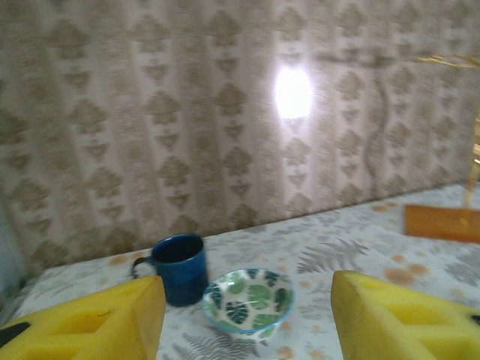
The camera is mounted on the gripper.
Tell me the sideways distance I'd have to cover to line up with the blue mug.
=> left by 0.094m
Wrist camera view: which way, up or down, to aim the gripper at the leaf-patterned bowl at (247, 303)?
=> down
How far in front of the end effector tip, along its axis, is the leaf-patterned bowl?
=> 0.244m
